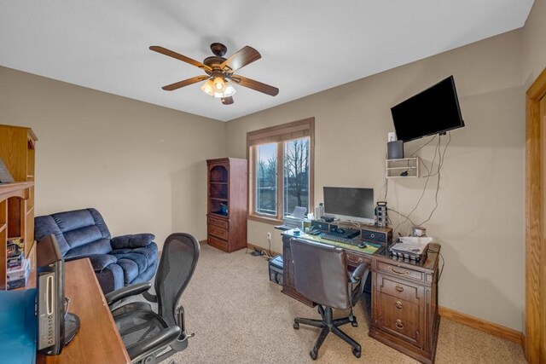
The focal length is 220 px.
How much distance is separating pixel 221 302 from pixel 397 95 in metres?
3.10

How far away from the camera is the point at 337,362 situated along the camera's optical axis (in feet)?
5.71

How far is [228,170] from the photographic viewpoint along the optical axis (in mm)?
4141

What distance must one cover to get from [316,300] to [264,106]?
3187mm

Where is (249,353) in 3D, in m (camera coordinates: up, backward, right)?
(-1.41, -1.83, -0.19)

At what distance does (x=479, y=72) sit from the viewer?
6.83 feet

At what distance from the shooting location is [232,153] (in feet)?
15.8

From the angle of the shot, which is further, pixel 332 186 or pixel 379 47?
pixel 332 186

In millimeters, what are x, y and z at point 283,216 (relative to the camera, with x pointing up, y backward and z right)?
(-601, -3936, 188)

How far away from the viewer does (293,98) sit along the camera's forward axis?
3.58 meters

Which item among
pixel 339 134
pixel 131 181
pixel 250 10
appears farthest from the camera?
pixel 131 181

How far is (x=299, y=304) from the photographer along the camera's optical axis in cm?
253

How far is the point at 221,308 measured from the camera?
2447mm

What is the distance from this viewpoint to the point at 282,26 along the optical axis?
1.90 meters

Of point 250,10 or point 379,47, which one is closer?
point 250,10

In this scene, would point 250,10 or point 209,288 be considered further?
point 209,288

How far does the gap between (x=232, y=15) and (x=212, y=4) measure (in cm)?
17

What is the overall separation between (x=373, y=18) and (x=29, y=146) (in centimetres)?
351

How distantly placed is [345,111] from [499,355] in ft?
9.15

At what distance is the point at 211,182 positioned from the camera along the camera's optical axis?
15.1ft

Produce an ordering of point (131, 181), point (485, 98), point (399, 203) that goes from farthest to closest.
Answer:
1. point (131, 181)
2. point (399, 203)
3. point (485, 98)

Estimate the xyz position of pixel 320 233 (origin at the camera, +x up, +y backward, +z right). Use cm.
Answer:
(-63, -276, 59)

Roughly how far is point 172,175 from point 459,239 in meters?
4.25
